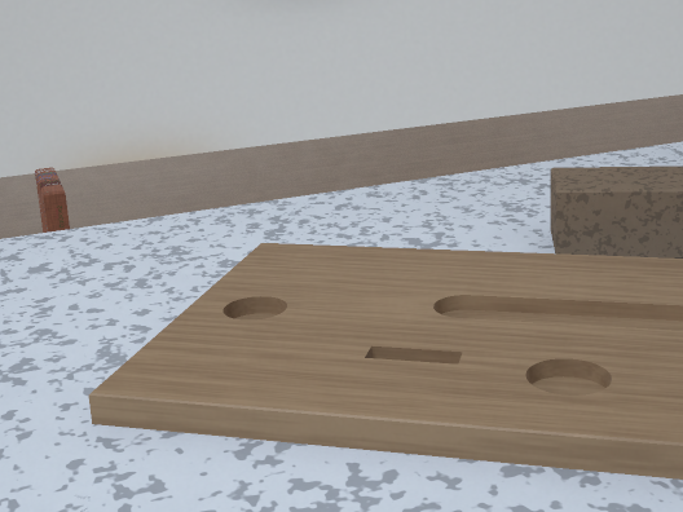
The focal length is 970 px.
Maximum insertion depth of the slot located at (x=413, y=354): 0.004 m
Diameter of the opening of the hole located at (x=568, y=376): 0.022 m
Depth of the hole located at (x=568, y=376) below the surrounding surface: 0.005 m
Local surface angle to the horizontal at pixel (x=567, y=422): 0°
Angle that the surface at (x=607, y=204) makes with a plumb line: 0°
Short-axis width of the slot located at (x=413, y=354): 0.008 m
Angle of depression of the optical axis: 18°
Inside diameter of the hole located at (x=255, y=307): 0.021 m
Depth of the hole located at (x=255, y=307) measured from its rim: 0.006 m
